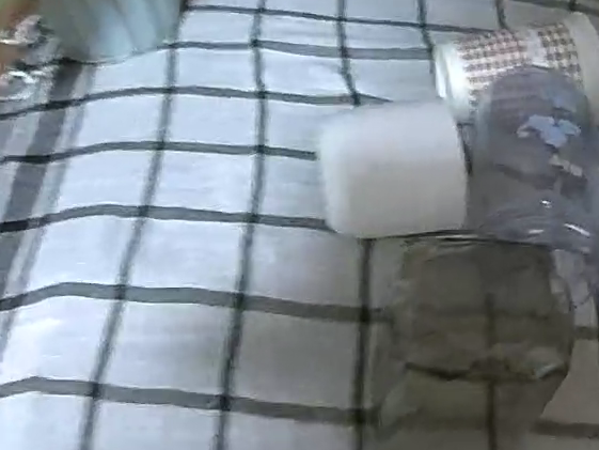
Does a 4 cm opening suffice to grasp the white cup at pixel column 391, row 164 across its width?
No.
